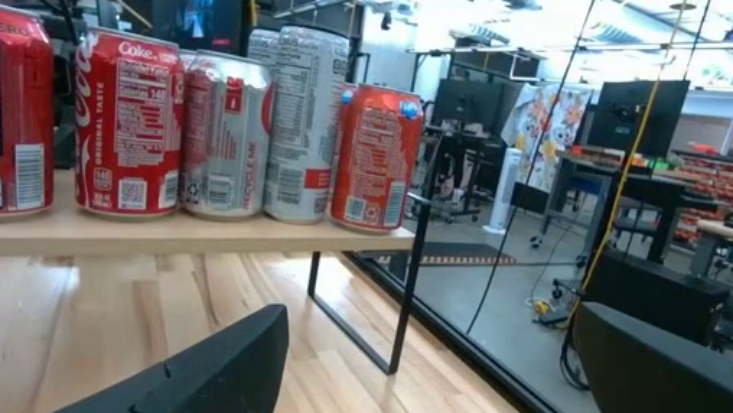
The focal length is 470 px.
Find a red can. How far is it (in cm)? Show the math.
Position in the image: (129, 64)
Endpoints: (129, 33), (129, 217)
Apparent span = 217 - 33 = 184 px
True span: about 12.1 cm
Distance from the camera = focal length * true span / apparent span = 470 * 12.1 / 184 = 30.9 cm
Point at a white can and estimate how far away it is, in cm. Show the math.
Position in the image: (312, 62)
Endpoints: (292, 221), (315, 27)
Apparent span = sqrt((315 - 292)^2 + (221 - 27)^2) = 195 px
True span: about 15.2 cm
Distance from the camera = focal length * true span / apparent span = 470 * 15.2 / 195 = 36.6 cm
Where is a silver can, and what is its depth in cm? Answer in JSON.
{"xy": [260, 41], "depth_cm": 39.0}
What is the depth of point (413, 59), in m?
4.927
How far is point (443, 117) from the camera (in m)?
4.764
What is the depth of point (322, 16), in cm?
478.8
